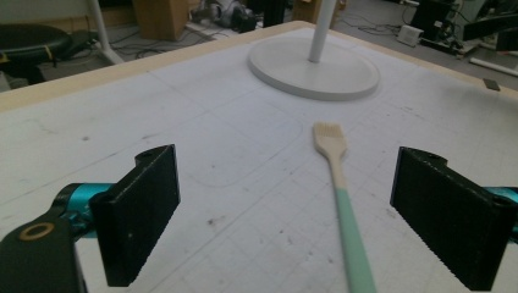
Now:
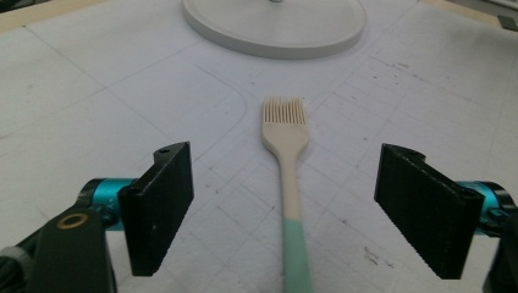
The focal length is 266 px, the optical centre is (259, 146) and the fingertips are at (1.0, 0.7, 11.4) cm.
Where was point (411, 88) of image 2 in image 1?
[414, 123]
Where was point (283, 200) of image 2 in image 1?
[333, 179]
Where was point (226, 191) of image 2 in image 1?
[297, 173]
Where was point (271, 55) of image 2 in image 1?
[314, 96]
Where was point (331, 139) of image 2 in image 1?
[361, 149]
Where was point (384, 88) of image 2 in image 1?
[395, 122]
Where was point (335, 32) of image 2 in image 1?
[358, 84]
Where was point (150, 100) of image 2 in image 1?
[239, 120]
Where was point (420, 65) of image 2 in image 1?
[421, 109]
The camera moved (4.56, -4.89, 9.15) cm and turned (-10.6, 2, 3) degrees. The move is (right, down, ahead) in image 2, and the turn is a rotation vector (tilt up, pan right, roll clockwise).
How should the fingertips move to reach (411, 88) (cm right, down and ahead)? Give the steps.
Match in image 1: (414, 123)
Lens distortion: small
Without the rotation = (414, 123) rotated by (10.6, -2, -3) degrees = (404, 65)
Parallax in y = 65 − 88 = -23 px
Pixels from centre = 65 − 146 = -81 px
Depth = (focal length × move down − pixels from centre × move ahead) ÷ parallax = (266 × (-4.89) − (-81) × 9.15) ÷ (-23) = (-1300.74 − (-741.15)) ÷ (-23) = -559.59 ÷ (-23) = 24.3 cm
Right of the camera ≈ 14.0 cm
Down from the camera ≈ -5.4 cm
Offset = (right, down, depth) − fingertips = (14.0, -5.4, 24.3) − (1.0, 0.7, 11.4) = (13.0, -6.1, 12.9) cm
Between the fingers? no
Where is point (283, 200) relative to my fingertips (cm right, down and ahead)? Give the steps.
Match in image 1: (333, 179)
Lens distortion: small
Without the rotation = (333, 179) rotated by (10.6, -2, -3) degrees = (323, 126)
Parallax in y = 126 − 200 = -74 px
Pixels from centre = 126 − 146 = -20 px
Depth = (focal length × move down − pixels from centre × move ahead) ÷ parallax = (266 × (-4.89) − (-20) × 9.15) ÷ (-74) = (-1300.74 − (-183)) ÷ (-74) = -1117.74 ÷ (-74) = 15.1 cm
Right of the camera = (x − centre x) × depth ÷ focal length = (283 − 259) × 15.1 ÷ 266 = 1.4 cm
Down from the camera = (y − centre y) × depth ÷ focal length = (200 − 146) × 15.1 ÷ 266 = 3.1 cm
Offset = (right, down, depth) − fingertips = (1.4, 3.1, 15.1) − (1.0, 0.7, 11.4) = (0.4, 2.4, 3.7) cm
Between the fingers? no
